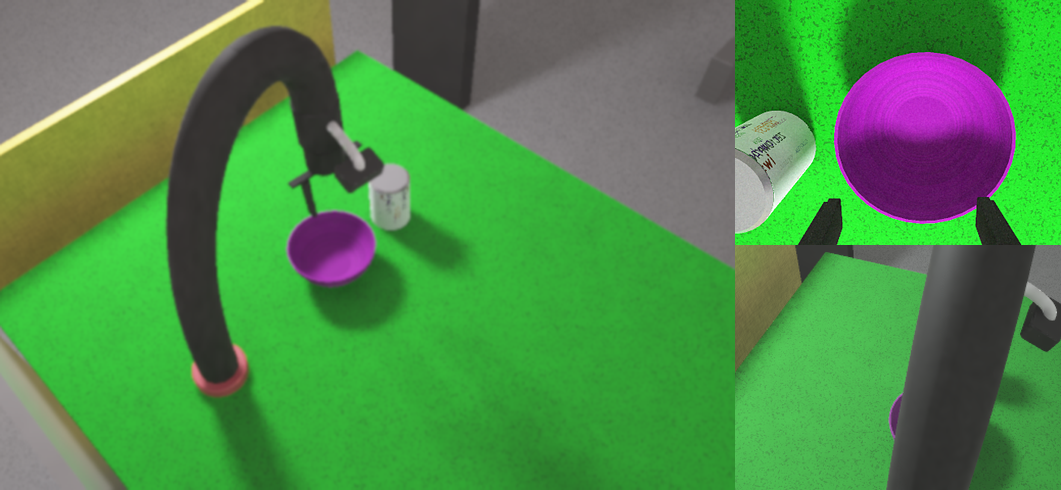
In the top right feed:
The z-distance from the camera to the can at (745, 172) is 8.9 inches.
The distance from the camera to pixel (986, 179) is 11.4 inches.
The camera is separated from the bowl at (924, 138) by 12.7 inches.
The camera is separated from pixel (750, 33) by 12.2 inches.
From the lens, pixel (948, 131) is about 12.6 inches away.
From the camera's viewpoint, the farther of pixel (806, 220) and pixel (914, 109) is pixel (806, 220).
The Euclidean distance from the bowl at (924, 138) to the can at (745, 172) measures 6.7 inches.
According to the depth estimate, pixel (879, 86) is 11.5 inches from the camera.
